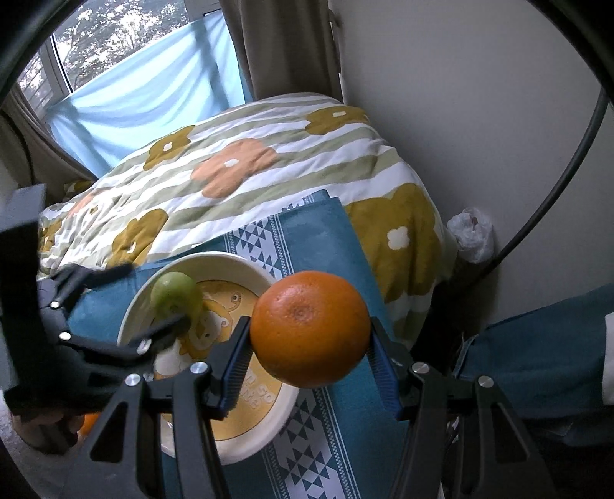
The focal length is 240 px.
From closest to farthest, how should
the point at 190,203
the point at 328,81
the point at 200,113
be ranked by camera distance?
the point at 190,203, the point at 328,81, the point at 200,113

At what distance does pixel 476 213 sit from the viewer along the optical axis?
0.533 meters

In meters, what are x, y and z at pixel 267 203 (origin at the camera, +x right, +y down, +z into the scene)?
(-0.097, -0.140, 0.557)

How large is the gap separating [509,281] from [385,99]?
2.575 feet

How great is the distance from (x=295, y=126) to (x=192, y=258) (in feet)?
2.323

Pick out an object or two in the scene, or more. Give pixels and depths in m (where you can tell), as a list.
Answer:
- pale blue curtain [146,96]: 0.850 m
- window [115,45]
- grey wall [460,114]: 0.447 m

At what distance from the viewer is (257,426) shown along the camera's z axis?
0.152 meters

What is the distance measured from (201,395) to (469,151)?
0.727 meters

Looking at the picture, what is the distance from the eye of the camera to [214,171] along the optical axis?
2.142 feet

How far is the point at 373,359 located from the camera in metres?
0.097

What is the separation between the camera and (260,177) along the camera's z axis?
618 millimetres

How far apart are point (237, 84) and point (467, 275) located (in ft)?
4.752

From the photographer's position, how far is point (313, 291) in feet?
0.326

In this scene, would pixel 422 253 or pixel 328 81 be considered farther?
pixel 328 81

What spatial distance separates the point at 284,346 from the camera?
3.51 inches

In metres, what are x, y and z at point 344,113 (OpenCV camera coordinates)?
(0.131, -0.528, 0.718)

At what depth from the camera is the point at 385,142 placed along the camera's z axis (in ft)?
2.013

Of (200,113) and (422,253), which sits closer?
(422,253)
